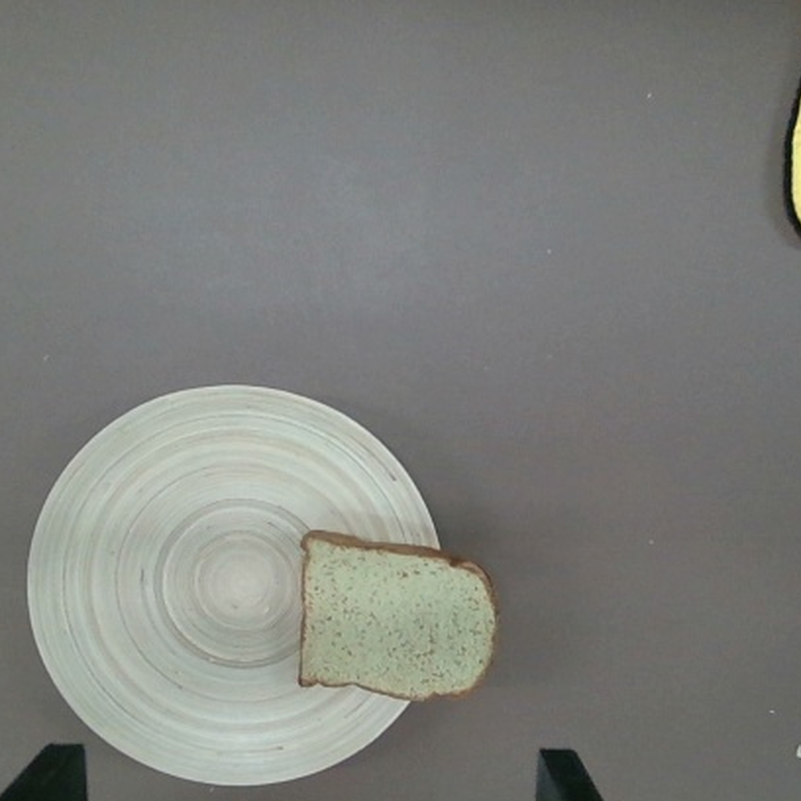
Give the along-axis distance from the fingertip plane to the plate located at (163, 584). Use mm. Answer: 399 millimeters.
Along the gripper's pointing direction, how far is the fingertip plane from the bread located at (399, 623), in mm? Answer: 368 millimeters.
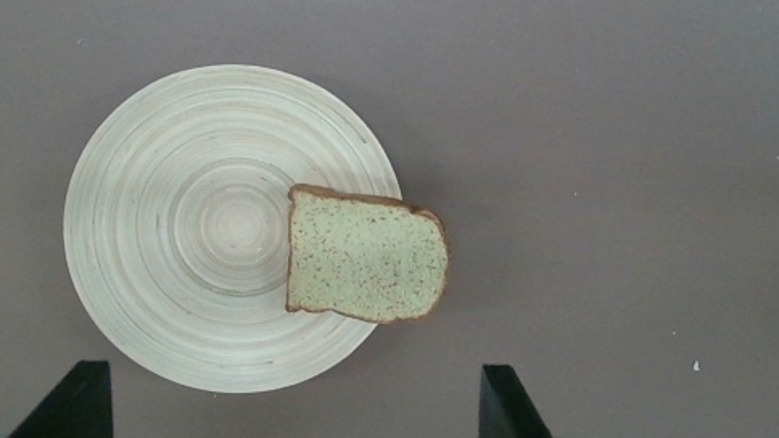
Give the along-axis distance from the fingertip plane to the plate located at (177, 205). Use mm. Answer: 397 millimeters.
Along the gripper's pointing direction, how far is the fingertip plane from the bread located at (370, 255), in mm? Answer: 367 millimeters.
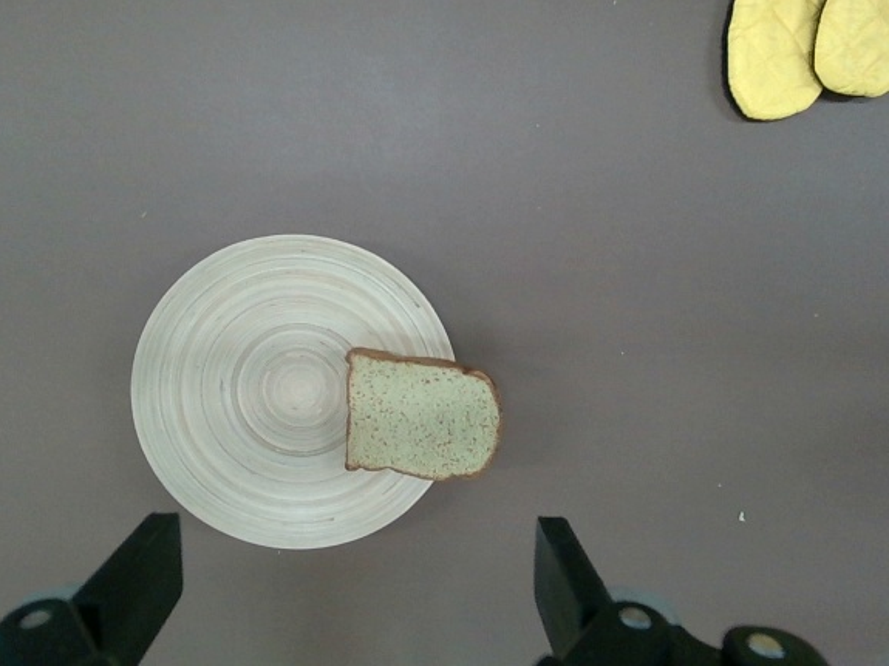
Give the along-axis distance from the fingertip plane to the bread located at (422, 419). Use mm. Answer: 368 millimeters.
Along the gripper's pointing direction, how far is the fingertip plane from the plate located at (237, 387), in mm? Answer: 398 millimeters.
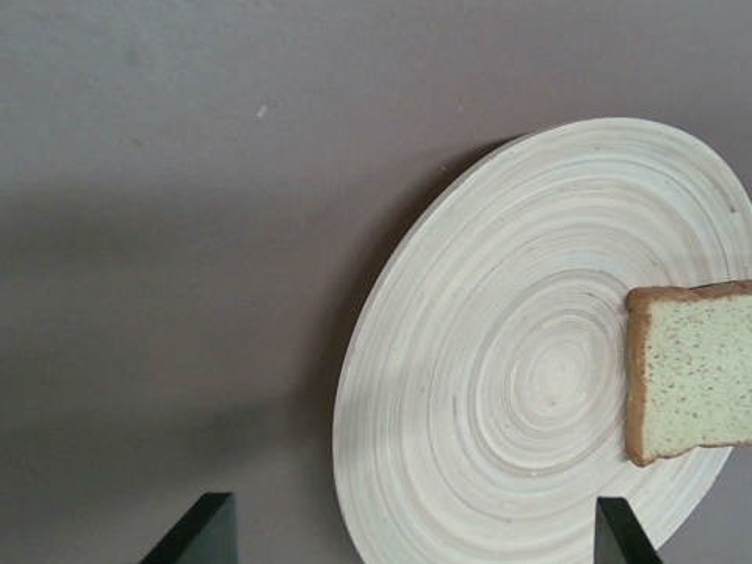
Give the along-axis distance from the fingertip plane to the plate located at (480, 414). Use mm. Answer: 172 millimeters.
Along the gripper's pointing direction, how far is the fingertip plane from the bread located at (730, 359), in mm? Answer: 214 millimeters.
